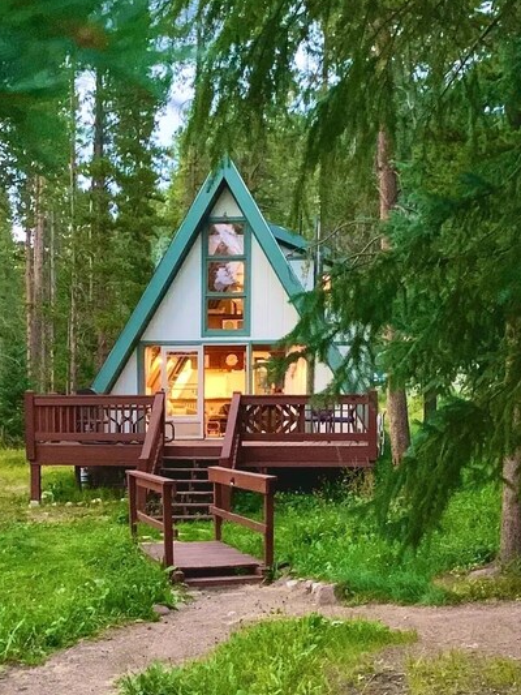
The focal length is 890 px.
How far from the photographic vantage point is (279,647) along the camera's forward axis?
597cm

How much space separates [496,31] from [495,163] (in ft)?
3.76

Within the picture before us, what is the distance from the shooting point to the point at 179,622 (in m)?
7.41

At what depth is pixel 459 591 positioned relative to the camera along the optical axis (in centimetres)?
839

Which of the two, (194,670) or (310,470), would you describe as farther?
(310,470)

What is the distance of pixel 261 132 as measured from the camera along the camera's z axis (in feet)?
14.7

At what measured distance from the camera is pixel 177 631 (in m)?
7.05

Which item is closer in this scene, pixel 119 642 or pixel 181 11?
pixel 181 11

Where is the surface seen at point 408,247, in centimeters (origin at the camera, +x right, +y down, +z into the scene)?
(75, -51, 455)

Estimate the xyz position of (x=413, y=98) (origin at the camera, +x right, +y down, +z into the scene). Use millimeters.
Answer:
(987, -1608, 5811)

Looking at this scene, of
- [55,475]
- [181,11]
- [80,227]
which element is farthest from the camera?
[80,227]

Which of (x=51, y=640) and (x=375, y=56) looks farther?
(x=51, y=640)

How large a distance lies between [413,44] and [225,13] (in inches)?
54.6

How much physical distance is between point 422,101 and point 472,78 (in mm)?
547

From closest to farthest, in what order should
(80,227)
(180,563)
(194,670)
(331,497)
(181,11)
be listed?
(181,11)
(194,670)
(180,563)
(331,497)
(80,227)

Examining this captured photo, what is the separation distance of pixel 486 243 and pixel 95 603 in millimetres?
4861

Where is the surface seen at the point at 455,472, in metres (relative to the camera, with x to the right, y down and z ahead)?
(0.89, 0.57, 4.10)

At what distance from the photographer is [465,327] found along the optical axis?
435cm

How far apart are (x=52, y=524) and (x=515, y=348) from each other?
9.84 metres

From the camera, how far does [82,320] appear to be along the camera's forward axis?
25581 mm

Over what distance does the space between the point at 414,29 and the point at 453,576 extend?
6.19m

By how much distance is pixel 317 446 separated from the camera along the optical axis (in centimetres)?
1466

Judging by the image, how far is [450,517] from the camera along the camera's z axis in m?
11.8
